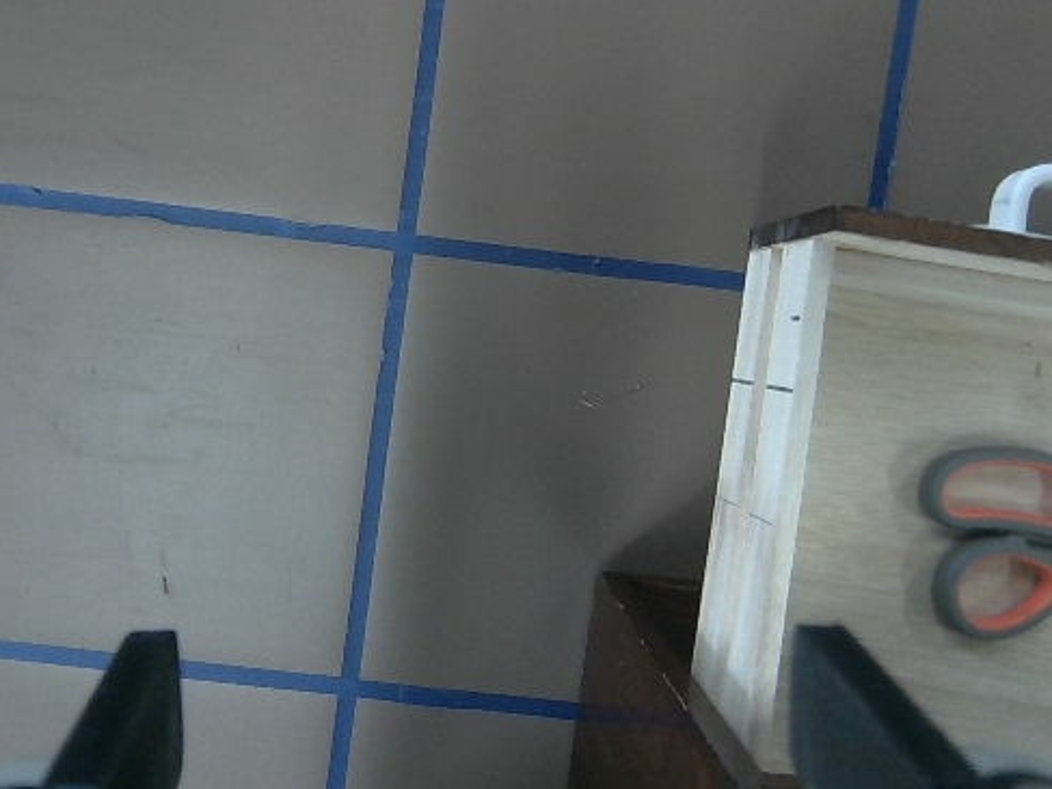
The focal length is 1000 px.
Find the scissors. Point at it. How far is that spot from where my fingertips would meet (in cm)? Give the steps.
Where the fingertips would meet: at (478, 649), depth ≈ 16.0 cm
Scissors: at (1016, 498), depth ≈ 41.1 cm
Forward = object depth − fingertip depth = 41.1 − 16.0 = 25.1 cm
Right of the fingertips ≈ 24.0 cm
Down from the fingertips ≈ 2.9 cm
Total distance = √(forward² + right² + down²) = √(25.1² + 24.0² + 2.9²) = 34.8 cm
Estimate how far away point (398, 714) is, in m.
0.534
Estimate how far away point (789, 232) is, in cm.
38.3
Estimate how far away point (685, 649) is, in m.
0.431
